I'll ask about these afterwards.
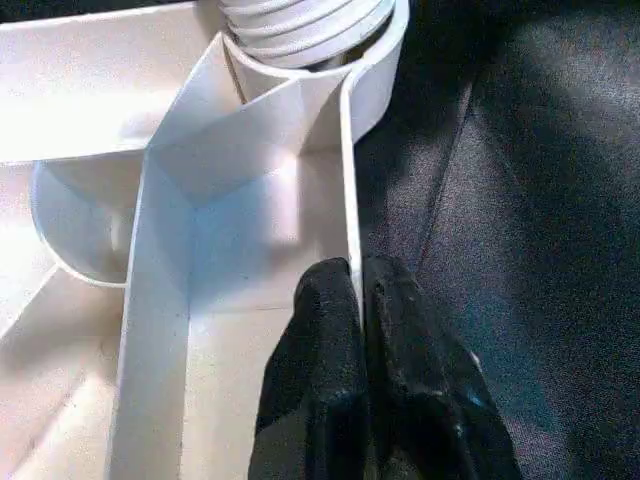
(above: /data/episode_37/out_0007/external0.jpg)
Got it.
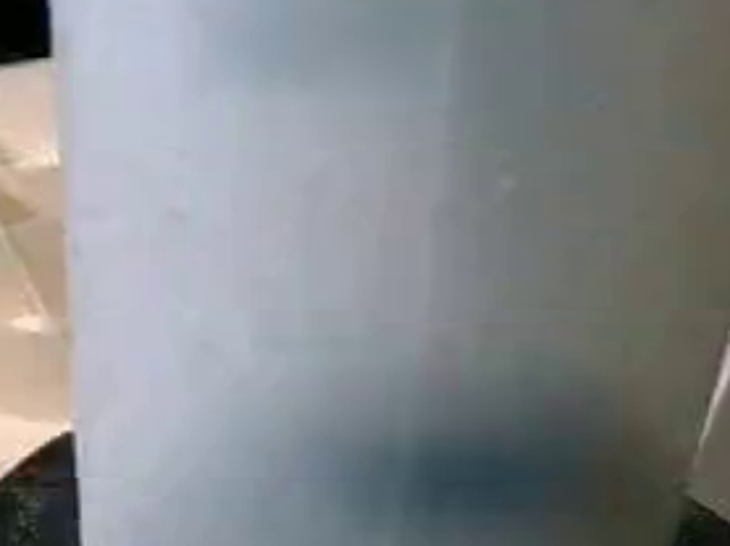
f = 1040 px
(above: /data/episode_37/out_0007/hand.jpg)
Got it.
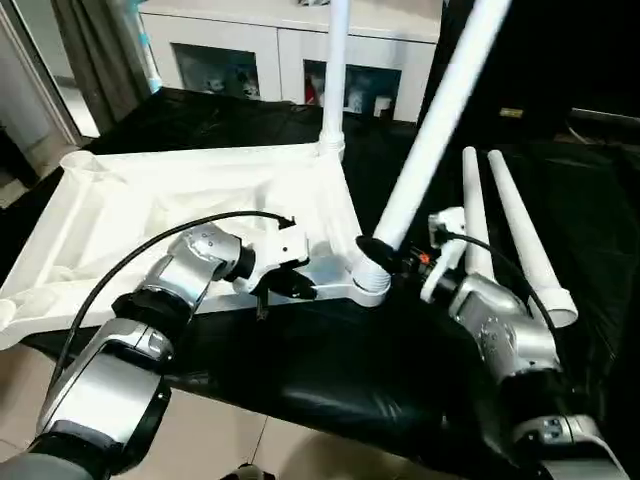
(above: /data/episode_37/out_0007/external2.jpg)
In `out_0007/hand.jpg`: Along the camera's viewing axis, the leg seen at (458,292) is 5 cm out.
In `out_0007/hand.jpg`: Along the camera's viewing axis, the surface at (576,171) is 5 cm out.
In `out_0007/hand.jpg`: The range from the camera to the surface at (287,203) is 5 cm.
